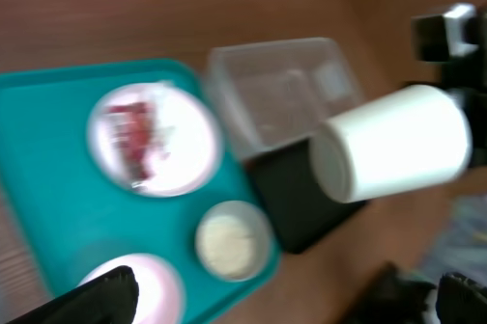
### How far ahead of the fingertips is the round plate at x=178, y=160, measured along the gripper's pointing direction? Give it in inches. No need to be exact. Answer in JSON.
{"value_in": 15}

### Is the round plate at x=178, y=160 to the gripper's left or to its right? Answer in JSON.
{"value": "left"}

